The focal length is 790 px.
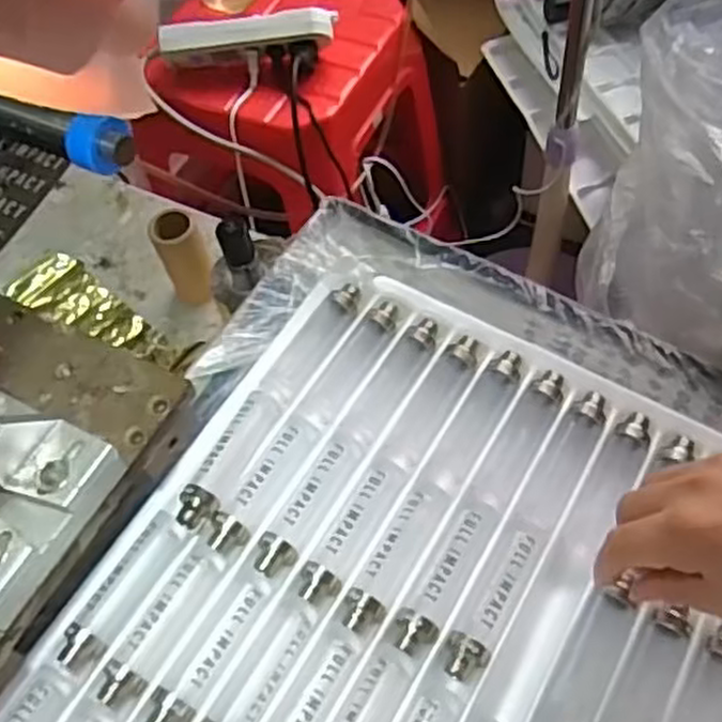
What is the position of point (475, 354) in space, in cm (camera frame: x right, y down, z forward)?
(6.8, -0.4, 46.3)

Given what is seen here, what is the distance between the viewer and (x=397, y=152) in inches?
43.43

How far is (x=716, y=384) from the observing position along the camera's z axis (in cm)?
45.4

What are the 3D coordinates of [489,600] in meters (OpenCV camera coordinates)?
(0.063, 0.118, 0.386)

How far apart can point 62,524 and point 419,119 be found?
87.0 cm

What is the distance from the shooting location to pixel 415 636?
0.384m

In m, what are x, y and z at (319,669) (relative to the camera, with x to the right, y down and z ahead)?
(-0.020, 0.147, 0.378)

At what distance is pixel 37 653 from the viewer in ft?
1.293

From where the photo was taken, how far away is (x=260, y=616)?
0.397 m

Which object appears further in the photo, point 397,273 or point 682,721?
point 397,273

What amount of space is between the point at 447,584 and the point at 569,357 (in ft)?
0.552

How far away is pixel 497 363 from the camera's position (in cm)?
45.8

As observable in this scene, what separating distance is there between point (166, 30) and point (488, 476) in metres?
0.716

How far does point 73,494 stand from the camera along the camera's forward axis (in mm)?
366

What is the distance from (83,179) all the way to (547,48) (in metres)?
0.708

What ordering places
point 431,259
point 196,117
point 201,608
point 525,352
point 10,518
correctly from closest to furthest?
point 10,518 < point 201,608 < point 525,352 < point 431,259 < point 196,117

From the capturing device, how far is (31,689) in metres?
0.381

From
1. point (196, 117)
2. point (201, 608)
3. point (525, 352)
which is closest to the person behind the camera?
point (201, 608)

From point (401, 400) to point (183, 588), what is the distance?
156mm

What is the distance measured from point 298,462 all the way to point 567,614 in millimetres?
163

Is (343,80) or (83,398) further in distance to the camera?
(343,80)

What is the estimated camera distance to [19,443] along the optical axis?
373 mm
